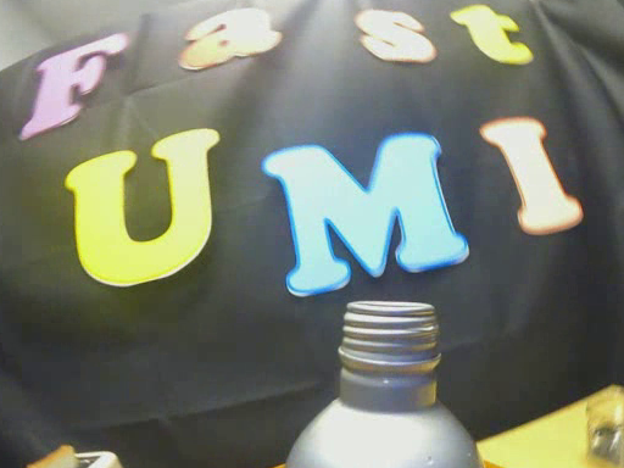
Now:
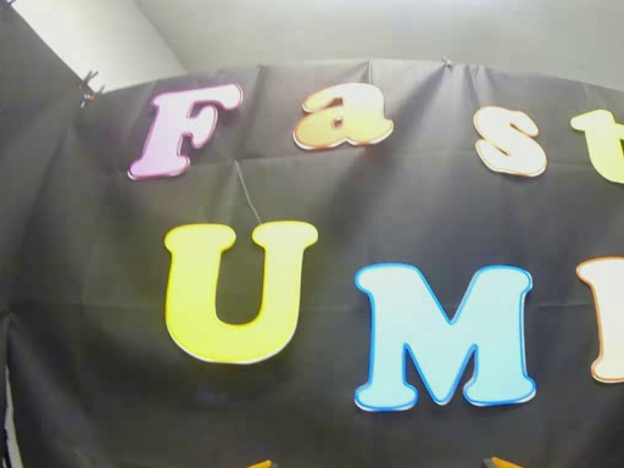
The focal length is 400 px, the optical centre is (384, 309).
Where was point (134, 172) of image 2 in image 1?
[27, 132]
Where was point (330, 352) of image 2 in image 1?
[252, 245]
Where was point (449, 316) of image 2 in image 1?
[363, 185]
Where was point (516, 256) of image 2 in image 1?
[419, 126]
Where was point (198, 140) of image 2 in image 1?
[86, 87]
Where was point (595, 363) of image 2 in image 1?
[520, 214]
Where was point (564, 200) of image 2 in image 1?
[457, 79]
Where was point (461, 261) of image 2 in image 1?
[365, 135]
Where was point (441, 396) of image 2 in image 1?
[375, 267]
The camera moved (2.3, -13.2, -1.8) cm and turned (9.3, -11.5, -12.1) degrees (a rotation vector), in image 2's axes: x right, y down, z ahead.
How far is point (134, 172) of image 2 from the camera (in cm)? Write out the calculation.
Match in image 1: (27, 132)
Lens distortion: too large to triangulate
Estimated depth ≈ 76.4 cm
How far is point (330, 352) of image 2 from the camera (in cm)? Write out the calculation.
Match in image 1: (252, 245)
Lens distortion: too large to triangulate
Estimated depth ≈ 68.2 cm
